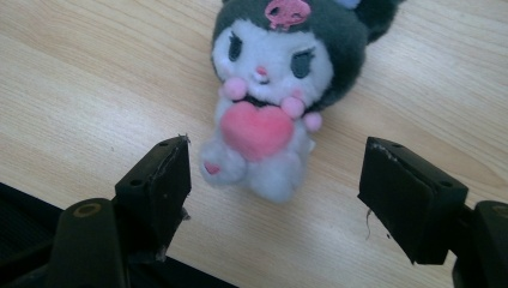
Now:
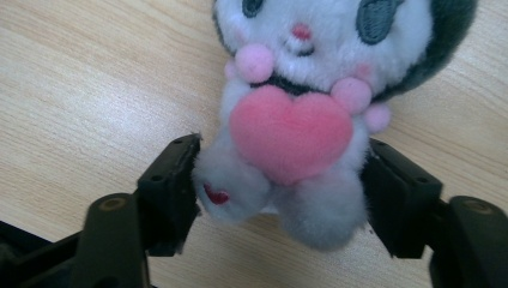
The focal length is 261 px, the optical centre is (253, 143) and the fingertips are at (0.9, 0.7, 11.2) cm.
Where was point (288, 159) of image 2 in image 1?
[253, 144]
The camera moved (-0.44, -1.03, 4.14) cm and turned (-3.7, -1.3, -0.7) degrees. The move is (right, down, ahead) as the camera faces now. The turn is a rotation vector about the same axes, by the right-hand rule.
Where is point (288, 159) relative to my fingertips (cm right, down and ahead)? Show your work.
In image 1: (253, 144)
Lens distortion: small
Without the rotation = (253, 144) rotated by (3.7, 1.3, 0.7) degrees = (259, 127)
Parallax in y = 127 − 159 = -32 px
Pixels from centre = 127 − 143 = -16 px
Depth = (focal length × move down − pixels from centre × move ahead) ÷ parallax = (261 × (-1.03) − (-16) × 4.14) ÷ (-32) = (-268.83 − (-66.24)) ÷ (-32) = -202.59 ÷ (-32) = 6.3 cm
Right of the camera = (x − centre x) × depth ÷ focal length = (288 − 253) × 6.3 ÷ 261 = 0.8 cm
Down from the camera = (y − centre y) × depth ÷ focal length = (159 − 143) × 6.3 ÷ 261 = 0.4 cm
Offset = (right, down, depth) − fingertips = (0.8, 0.4, 6.3) − (0.9, 0.7, 11.2) = (-0.1, -0.3, -4.9) cm
Would closing now pinch that exact spot? maybe
